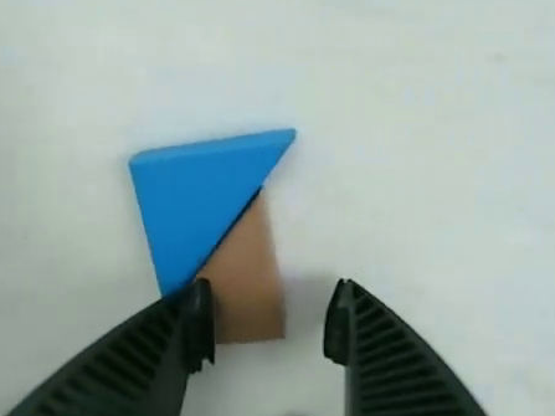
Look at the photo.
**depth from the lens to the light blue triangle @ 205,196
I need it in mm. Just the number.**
115

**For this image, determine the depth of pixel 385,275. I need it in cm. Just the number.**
12.5

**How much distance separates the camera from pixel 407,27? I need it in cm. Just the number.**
10.6

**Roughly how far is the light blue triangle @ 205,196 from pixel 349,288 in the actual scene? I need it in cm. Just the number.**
3.6

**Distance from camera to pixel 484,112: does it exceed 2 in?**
yes

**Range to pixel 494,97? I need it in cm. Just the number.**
11.0

